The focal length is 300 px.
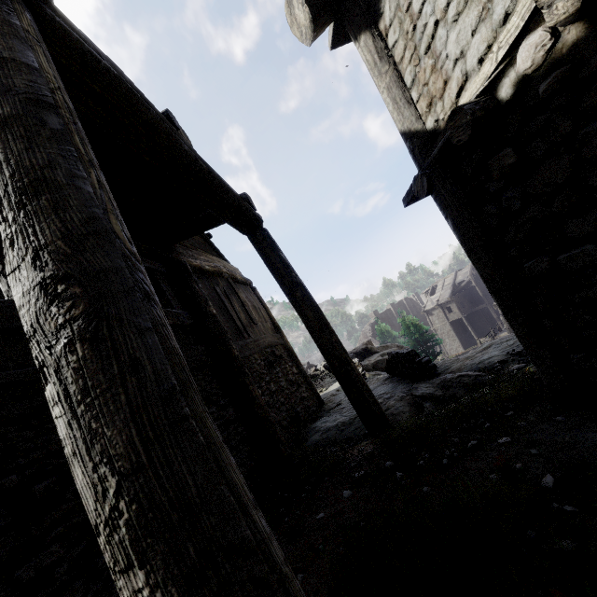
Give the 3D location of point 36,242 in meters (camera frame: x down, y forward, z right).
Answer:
(-0.20, 1.06, -0.93)

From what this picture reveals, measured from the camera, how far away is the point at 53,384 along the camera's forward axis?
0.96 m

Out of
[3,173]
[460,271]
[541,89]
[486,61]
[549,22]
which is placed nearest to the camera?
[3,173]

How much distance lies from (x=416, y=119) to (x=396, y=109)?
1.11 feet

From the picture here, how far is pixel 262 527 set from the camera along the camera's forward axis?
960mm

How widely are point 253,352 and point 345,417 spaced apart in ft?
9.09

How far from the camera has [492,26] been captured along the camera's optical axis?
2461 millimetres

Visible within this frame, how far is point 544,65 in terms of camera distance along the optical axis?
2209mm

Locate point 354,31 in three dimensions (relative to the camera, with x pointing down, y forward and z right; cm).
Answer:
(-360, 402, 75)

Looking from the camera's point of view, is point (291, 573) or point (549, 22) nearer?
point (291, 573)

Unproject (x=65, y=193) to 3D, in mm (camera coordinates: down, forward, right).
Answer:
(-405, 1153, -899)

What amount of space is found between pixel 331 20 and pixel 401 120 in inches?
75.6

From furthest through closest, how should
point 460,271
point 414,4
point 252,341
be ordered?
1. point 460,271
2. point 252,341
3. point 414,4

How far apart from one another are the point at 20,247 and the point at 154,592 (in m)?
1.18

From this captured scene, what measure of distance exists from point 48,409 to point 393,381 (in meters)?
8.29

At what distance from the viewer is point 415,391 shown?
6.21 metres

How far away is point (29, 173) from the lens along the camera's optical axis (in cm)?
115

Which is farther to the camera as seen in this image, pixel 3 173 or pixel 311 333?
pixel 311 333

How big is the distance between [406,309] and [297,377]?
5489 cm

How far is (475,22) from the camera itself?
8.48 feet

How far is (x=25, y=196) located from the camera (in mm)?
1120

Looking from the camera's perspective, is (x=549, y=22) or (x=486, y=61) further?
(x=486, y=61)

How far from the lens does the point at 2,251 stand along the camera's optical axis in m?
3.39
